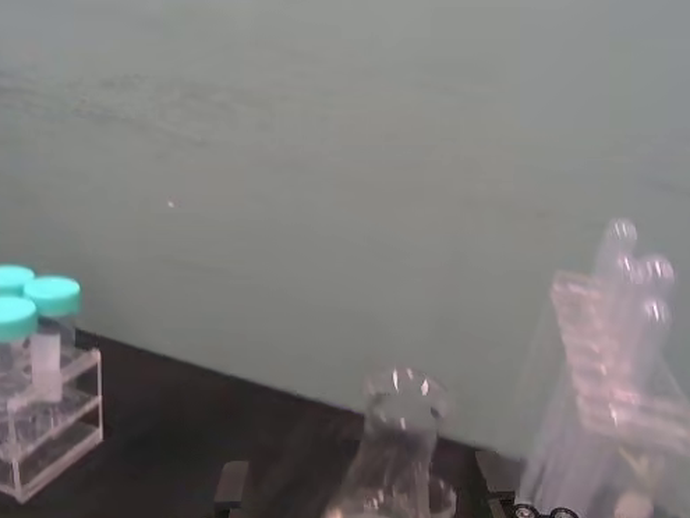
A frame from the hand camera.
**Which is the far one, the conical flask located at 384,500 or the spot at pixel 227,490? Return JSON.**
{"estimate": "conical flask located at 384,500"}

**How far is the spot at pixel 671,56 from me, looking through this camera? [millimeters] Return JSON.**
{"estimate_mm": 586}

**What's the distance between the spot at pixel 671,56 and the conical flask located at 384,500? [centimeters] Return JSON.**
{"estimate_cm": 56.4}

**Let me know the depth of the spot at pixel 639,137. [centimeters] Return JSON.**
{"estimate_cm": 61.5}

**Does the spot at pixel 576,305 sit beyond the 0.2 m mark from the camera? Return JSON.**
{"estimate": true}

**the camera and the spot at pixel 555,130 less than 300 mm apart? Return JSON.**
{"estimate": false}

